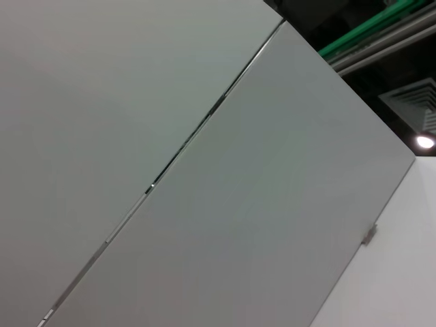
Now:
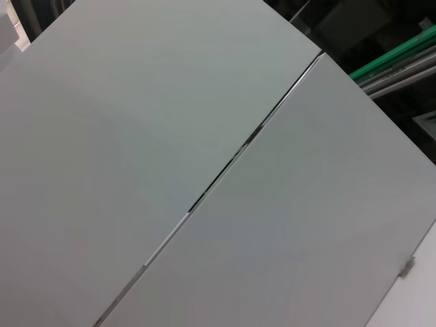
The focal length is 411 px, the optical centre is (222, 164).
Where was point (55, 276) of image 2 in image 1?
[10, 256]
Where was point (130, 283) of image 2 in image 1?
[91, 259]
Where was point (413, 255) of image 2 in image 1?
[376, 222]
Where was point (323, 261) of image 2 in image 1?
[288, 231]
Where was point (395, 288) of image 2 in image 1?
[358, 255]
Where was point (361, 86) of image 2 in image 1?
[328, 64]
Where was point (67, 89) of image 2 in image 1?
[16, 58]
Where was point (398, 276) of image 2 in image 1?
[361, 244]
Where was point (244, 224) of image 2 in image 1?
[208, 197]
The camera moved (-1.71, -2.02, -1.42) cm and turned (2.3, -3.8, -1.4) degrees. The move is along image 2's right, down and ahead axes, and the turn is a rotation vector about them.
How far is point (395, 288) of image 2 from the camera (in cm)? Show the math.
Same point in image 1: (358, 255)
Lens distortion: small
With the camera's turn undone = (358, 255) rotated by (-2.3, 3.8, 1.4) degrees = (388, 279)
Shift in y = 279 - 288 = -9 px, too small to triangulate
Depth by eye: about 80.8 cm
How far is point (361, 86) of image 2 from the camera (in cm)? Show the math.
Same point in image 1: (328, 64)
Lens distortion: small
With the camera's turn undone = (328, 64) rotated by (-2.3, 3.8, 1.4) degrees = (359, 83)
Shift in y = 83 - 86 = -3 px, too small to triangulate
Depth by eye: about 287.7 cm
